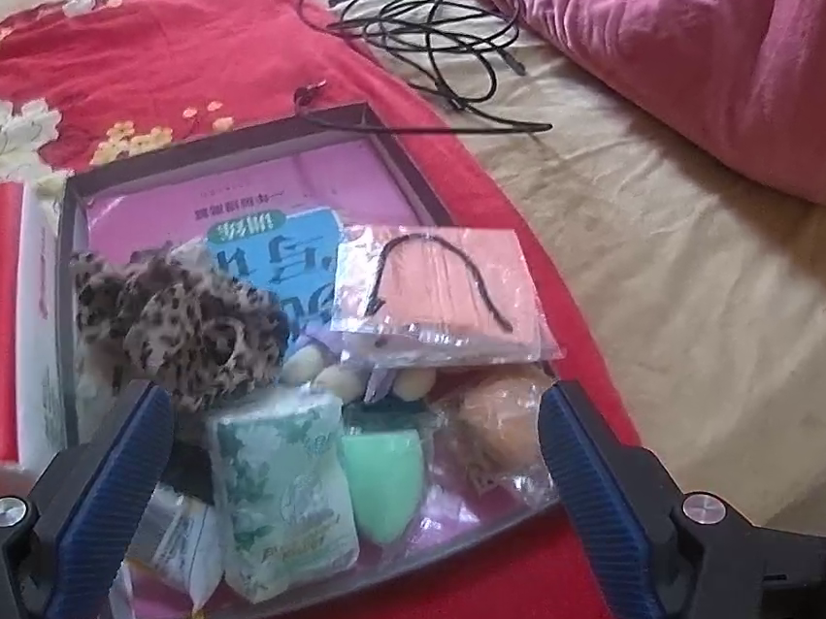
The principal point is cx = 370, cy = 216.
Prompt: Where in 3D space is the green-and-white tissue packet, relative to the camera? Use the camera axes x right, y down, z forward and give the answer in centimeters.
Response: (-2.6, 9.5, 19.6)

Prompt: Give the position of the bagged pink mask in the camera frame (x right, y down, z forward), in centimeters.
Response: (3.7, 2.9, 26.9)

Prompt: Locate the mint sponge in 3D relative to the camera. Output x, y, z in centimeters, where the axes are x right, y down, z forward.
Response: (0.9, 9.5, 22.7)

